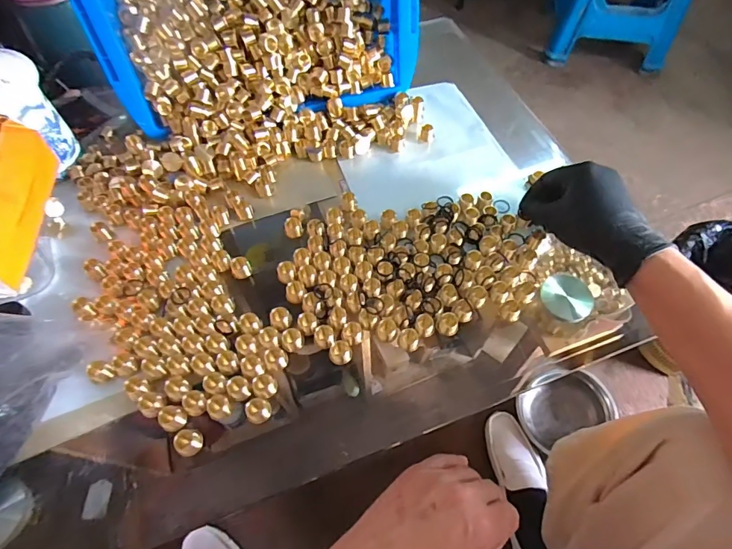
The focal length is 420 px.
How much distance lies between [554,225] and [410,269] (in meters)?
0.151

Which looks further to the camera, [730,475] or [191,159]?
[191,159]

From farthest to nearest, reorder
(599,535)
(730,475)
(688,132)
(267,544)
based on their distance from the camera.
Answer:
1. (688,132)
2. (267,544)
3. (599,535)
4. (730,475)

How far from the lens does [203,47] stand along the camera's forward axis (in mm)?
514

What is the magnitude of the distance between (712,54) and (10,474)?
204.9 centimetres

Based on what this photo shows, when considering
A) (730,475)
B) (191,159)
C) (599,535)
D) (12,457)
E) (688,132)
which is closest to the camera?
(730,475)

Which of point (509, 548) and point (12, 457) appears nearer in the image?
point (12, 457)

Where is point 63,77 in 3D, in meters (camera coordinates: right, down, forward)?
(-0.906, -0.590, 1.290)

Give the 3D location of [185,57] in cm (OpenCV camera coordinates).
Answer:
(-21.6, -26.0, 51.1)

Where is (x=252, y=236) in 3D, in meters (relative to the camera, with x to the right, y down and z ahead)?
(-0.239, -0.080, 0.896)

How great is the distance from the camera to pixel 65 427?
0.385m

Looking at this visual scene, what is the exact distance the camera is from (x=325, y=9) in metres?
0.529

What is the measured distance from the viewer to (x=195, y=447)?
0.363 metres

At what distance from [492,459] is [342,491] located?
28.0 centimetres

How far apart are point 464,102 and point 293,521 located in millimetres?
705

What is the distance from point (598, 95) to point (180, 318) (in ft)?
5.002

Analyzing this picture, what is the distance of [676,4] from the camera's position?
48.09 inches

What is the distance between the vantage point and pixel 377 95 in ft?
1.827

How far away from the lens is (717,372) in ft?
1.045

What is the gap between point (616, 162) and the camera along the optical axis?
1195mm

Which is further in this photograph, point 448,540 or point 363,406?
point 363,406

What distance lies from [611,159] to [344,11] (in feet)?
3.311

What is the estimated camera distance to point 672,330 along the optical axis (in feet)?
1.114
